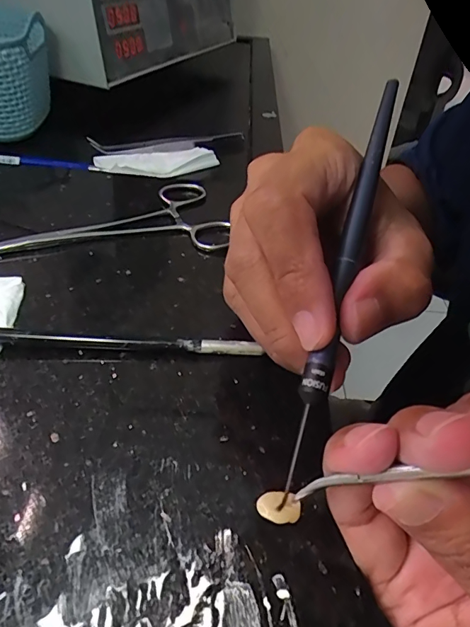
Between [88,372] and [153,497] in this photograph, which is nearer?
[153,497]

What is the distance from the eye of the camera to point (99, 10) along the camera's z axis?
403mm

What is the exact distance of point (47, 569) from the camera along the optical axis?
124mm

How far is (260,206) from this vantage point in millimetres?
128

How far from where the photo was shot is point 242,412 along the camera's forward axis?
0.553ft

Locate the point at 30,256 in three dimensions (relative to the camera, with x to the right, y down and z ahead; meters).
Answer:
(-0.110, -0.031, 0.235)

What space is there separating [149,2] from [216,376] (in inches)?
18.35

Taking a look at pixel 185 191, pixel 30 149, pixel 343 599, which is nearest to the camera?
pixel 343 599

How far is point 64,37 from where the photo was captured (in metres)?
0.423

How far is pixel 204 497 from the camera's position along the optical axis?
0.143m

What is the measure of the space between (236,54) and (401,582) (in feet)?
2.352

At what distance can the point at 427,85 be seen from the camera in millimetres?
1204

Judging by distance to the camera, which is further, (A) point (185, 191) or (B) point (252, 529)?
(A) point (185, 191)

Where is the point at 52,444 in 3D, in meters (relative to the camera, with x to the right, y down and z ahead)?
(-0.064, 0.046, 0.152)

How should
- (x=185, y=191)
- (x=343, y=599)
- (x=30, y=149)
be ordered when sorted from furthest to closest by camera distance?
(x=30, y=149) > (x=185, y=191) > (x=343, y=599)

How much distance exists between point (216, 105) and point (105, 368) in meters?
0.591

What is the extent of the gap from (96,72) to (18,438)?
0.486 meters

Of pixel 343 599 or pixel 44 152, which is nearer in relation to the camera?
pixel 343 599

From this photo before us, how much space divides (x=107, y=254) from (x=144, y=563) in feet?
0.523

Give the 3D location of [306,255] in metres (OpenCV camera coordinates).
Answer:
(0.021, -0.017, 0.126)

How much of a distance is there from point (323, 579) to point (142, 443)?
2.85 inches

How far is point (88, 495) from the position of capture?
0.460 feet

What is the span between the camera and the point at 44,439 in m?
0.154
